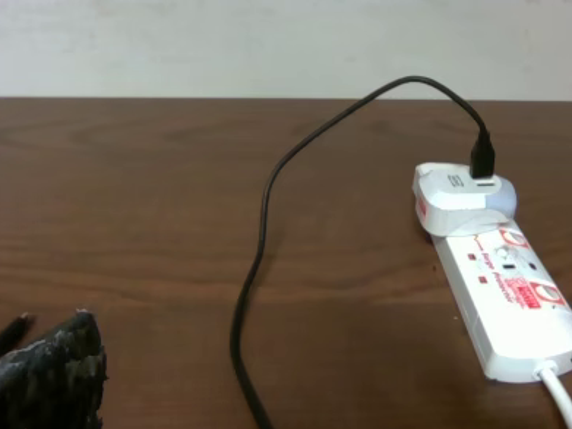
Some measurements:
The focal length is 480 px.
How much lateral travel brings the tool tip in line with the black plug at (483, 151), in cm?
Right: 10.9cm.
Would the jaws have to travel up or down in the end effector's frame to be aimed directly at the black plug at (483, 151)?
Down.
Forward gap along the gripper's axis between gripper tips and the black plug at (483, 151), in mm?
Approx. 243mm.
